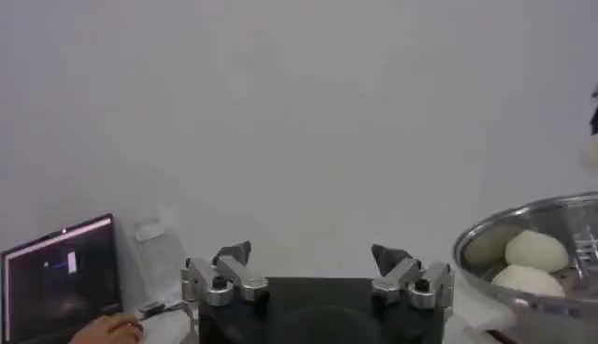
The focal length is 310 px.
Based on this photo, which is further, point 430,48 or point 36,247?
point 36,247

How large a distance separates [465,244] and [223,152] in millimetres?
530

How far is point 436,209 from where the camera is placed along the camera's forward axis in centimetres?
66.6

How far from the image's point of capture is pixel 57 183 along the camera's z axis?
82.6 centimetres

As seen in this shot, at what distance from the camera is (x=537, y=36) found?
58.8 centimetres

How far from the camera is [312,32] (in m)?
0.661

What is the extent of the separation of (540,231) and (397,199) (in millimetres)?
259

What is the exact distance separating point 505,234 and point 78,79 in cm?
99.2

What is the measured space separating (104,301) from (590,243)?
0.984 metres

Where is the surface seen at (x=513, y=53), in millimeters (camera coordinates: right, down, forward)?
(424, -232, 599)

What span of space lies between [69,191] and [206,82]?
0.488 meters

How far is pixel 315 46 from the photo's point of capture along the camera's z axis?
0.664 meters

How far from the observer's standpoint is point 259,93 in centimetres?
70.0

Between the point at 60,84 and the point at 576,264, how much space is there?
1.123m

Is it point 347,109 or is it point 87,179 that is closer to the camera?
point 347,109

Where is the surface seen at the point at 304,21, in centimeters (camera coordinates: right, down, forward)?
(1.6, -32.6, 66.2)

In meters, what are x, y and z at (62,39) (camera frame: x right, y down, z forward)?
(-0.596, -0.337, 0.777)

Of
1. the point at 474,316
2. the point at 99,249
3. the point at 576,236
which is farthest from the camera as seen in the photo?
the point at 99,249

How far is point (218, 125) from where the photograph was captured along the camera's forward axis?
72.7cm

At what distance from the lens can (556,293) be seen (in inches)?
13.51

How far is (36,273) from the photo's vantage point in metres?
0.812

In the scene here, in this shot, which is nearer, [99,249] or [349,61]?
[349,61]

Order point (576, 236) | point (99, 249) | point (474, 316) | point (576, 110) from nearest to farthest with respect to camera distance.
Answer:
point (474, 316)
point (576, 236)
point (576, 110)
point (99, 249)
